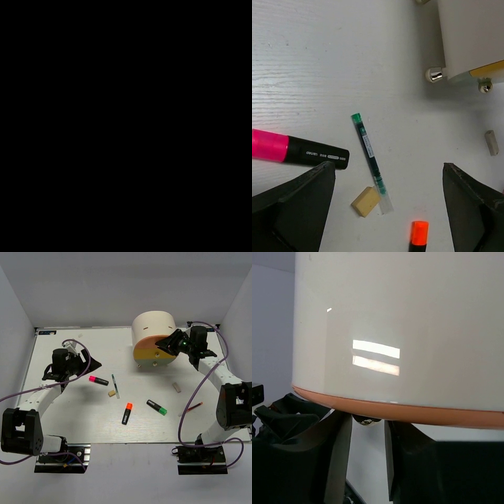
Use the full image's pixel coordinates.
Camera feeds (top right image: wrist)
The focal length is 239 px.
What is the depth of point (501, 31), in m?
0.256
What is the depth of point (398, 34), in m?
0.353
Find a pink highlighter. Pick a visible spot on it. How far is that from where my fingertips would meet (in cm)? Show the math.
Where the fingertips would meet: at (387, 167), depth ~ 14.9 cm
Pink highlighter: at (298, 152), depth ~ 24.0 cm
Ahead = object depth - fingertip depth = 24.0 - 14.9 = 9.1 cm
Right of the fingertips ~ -9.4 cm
Down from the fingertips ~ -0.5 cm
Total distance = sqrt(ahead**2 + right**2 + down**2) = sqrt(9.1**2 + (-9.4)**2 + (-0.5)**2) = 13.1 cm
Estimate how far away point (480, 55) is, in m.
0.281
